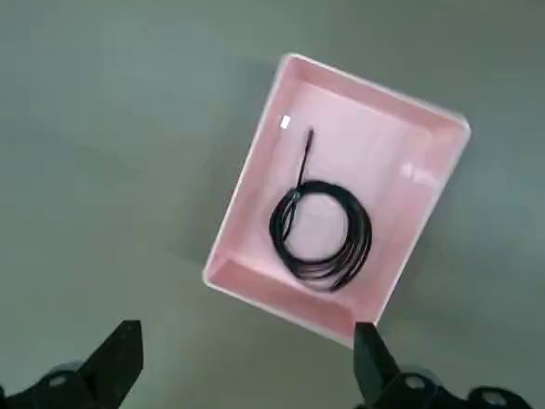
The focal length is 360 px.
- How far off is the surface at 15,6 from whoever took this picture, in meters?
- I'd estimate 0.559 meters.
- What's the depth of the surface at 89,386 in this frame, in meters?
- It's 0.103 meters away.
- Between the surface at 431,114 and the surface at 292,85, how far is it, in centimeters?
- My estimate is 19.6 centimeters.
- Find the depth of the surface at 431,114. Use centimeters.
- The depth is 48.6 centimeters.
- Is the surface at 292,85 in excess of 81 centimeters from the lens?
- no
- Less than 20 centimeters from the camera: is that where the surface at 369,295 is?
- no
